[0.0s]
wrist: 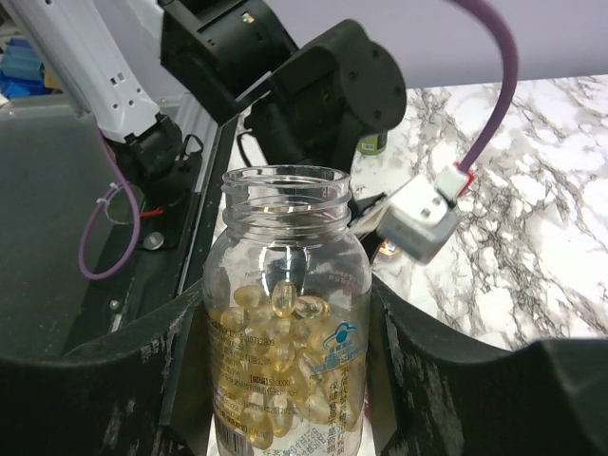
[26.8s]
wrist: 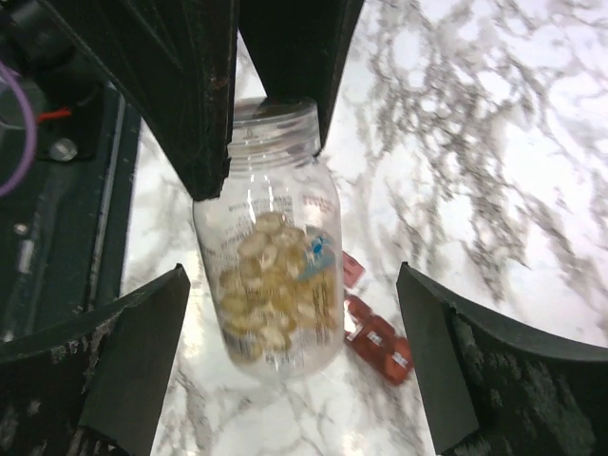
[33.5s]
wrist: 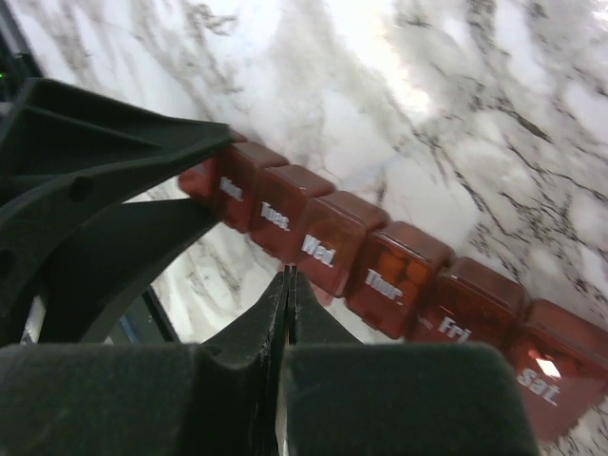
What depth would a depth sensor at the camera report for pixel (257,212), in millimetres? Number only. 172
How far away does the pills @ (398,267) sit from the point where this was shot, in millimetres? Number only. 136
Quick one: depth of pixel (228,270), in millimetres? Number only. 244
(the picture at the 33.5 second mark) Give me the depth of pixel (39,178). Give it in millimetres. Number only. 109
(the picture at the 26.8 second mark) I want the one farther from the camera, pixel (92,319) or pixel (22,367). pixel (92,319)
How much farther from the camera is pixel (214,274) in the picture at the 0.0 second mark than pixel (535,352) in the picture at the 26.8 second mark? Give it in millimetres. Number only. 33
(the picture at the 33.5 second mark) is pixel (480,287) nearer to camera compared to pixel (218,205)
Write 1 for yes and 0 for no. 1
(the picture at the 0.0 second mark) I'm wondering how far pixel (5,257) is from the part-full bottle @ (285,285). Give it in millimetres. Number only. 636
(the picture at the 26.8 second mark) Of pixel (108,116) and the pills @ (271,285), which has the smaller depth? pills @ (271,285)
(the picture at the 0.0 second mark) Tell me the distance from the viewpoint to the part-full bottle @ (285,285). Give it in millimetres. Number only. 91
